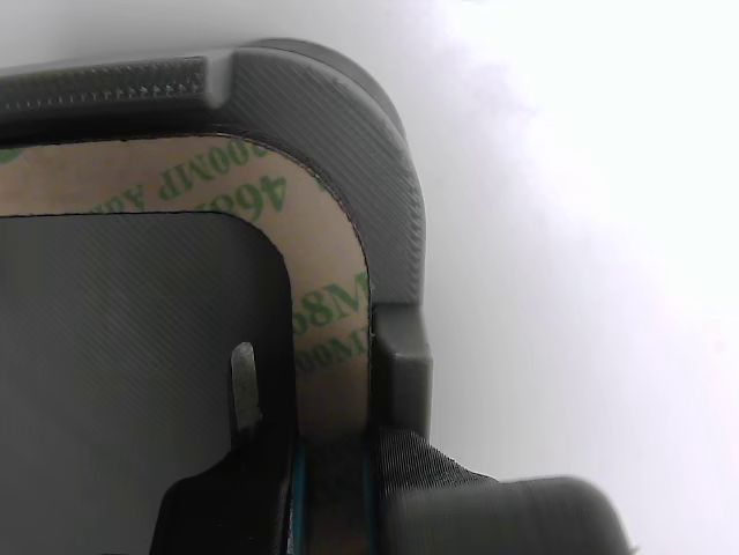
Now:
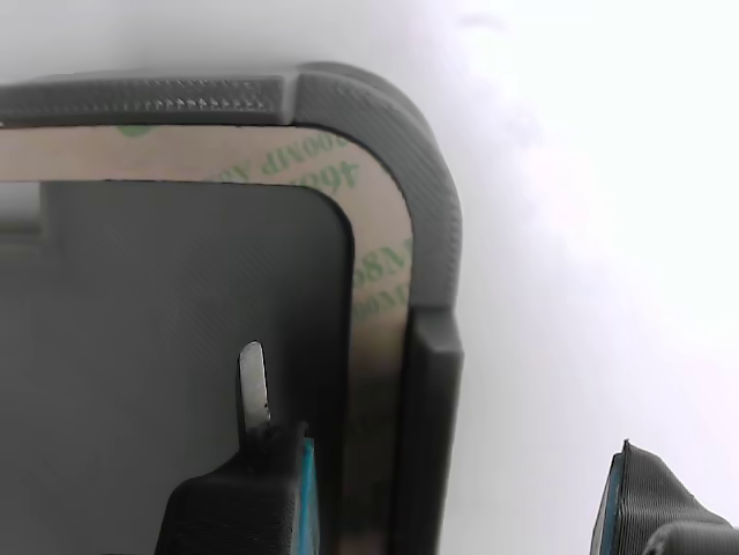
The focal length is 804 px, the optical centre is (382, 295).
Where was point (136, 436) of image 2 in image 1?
[88, 456]
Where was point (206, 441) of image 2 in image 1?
[161, 458]
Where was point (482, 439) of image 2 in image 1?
[464, 433]
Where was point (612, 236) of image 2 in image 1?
[595, 209]
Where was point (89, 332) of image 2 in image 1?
[29, 348]
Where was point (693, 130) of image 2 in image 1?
[678, 91]
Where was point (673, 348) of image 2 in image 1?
[667, 327]
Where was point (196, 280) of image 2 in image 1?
[136, 287]
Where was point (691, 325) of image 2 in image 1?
[684, 301]
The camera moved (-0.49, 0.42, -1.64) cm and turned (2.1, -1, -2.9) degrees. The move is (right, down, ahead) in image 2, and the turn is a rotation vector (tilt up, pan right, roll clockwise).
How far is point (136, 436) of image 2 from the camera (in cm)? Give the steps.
In image 1: (88, 456)
Lens distortion: too large to triangulate
Depth by eye ~ 16.6 cm
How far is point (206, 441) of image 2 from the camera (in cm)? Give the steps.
In image 1: (161, 458)
Lens distortion: too large to triangulate
Depth by eye ~ 16.5 cm
